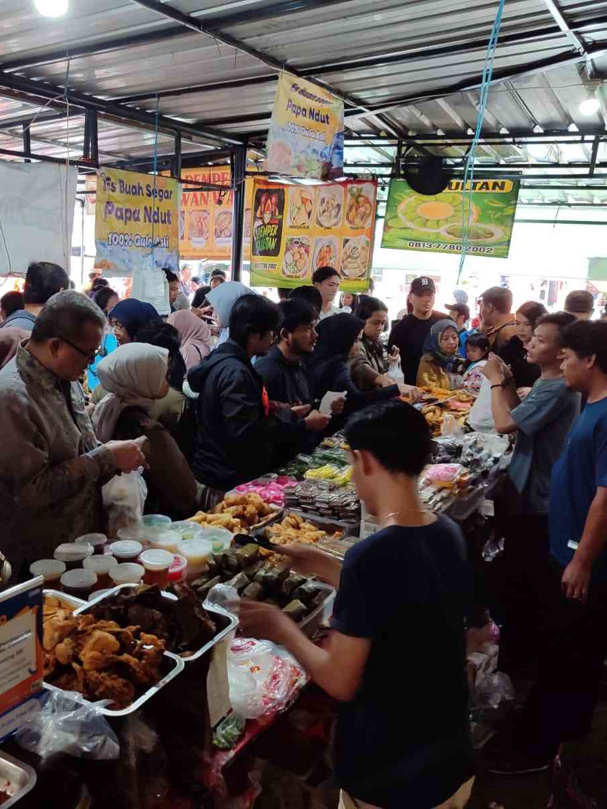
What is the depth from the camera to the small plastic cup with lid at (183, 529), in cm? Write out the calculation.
Edges: (169, 529), (201, 526)
Real size across the view ≈ 15.0 cm
Size in the image = √((201 − 169)² + (529 − 526)²) = 32 px
Focal length ≈ 650 px
Depth = focal length × real size / size in the image = 650 × 15.0 / 32 = 304.7 cm
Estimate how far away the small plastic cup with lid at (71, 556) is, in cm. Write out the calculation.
Edges: (53, 553), (92, 553)
Real size across the view ≈ 14.2 cm
Size in the image = 92 − 53 = 39 px
Depth = focal length × real size / size in the image = 650 × 14.2 / 39 = 236.7 cm
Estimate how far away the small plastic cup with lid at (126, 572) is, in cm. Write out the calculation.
Edges: (108, 574), (144, 572)
Real size across the view ≈ 12.6 cm
Size in the image = √((144 − 108)² + (574 − 572)²) = 36 px
Depth = focal length × real size / size in the image = 650 × 12.6 / 36 = 227.5 cm
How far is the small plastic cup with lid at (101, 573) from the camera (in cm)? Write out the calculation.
Edges: (97, 554), (97, 589)
Real size across the view ≈ 12.3 cm
Size in the image = 589 − 554 = 35 px
Depth = focal length × real size / size in the image = 650 × 12.3 / 35 = 228.4 cm
